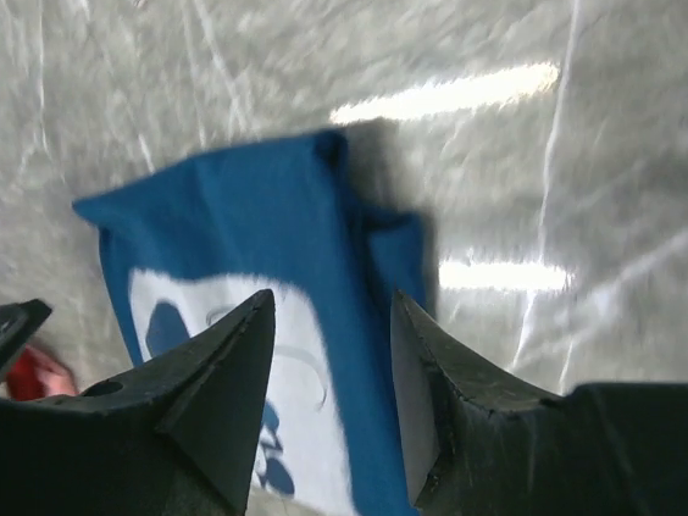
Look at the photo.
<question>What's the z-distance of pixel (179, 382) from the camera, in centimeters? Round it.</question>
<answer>8 cm.</answer>
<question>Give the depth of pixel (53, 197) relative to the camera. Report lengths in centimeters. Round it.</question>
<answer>42 cm.</answer>
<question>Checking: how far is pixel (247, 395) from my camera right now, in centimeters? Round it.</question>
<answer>11 cm.</answer>
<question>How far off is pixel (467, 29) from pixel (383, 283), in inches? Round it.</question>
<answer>4 in.</answer>
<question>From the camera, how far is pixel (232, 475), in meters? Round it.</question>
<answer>0.10 m.</answer>
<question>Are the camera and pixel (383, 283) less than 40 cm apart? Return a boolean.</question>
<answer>True</answer>
